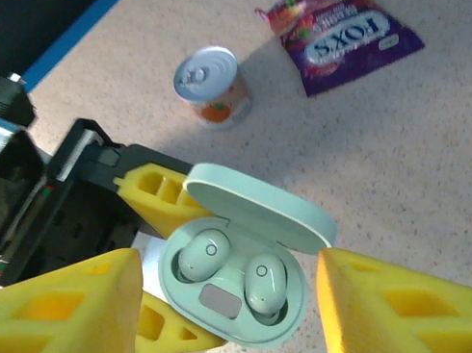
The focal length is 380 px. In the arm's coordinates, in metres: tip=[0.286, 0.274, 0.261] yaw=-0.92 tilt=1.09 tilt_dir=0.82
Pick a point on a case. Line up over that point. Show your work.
Case: at (224, 305)
Going straight down, the gripper lands at: (273, 301)
Offset right in the image: about -0.017 m
Offset up in the image: about 0.001 m
Image right, in the arm's axes = (cos(yaw), sin(yaw)) = (cos(-0.92), sin(-0.92)) = (0.606, -0.796)
Image up, in the arm's axes = (-sin(yaw), cos(yaw)) = (0.796, 0.606)
Move = offset right * image right + offset up * image up = -0.017 * (0.606, -0.796) + 0.001 * (0.796, 0.606) = (-0.010, 0.014) m
Goal = tip + move = (0.286, 0.274) + (-0.010, 0.014) = (0.276, 0.288) m
Distance to move = sqrt((-0.010)^2 + 0.014^2) = 0.017 m
Lined up before moving (within 0.02 m)? 0.017 < 0.02, so yes
